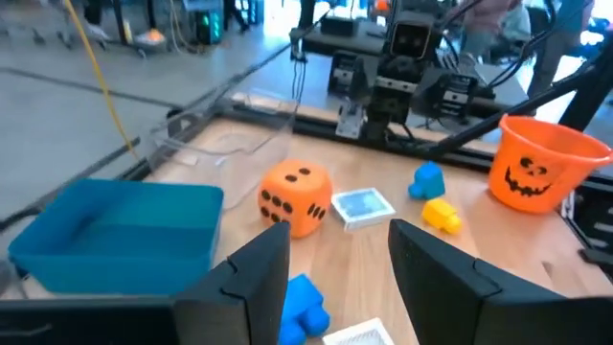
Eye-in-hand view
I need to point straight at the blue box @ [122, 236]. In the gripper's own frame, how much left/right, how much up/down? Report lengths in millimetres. In the gripper's frame, pointing the fingers straight at the blue box @ [122, 236] calls for a shift of 254 millimetres to the left and 155 millimetres down.
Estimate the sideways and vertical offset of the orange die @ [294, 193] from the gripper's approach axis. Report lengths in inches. Move the gripper 1.2 inches to the left and 3.9 inches down.
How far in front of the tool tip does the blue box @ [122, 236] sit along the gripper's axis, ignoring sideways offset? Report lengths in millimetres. Approx. 252 millimetres.
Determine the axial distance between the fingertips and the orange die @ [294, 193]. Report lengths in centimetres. The orange die @ [294, 193]: 26.7 centimetres.
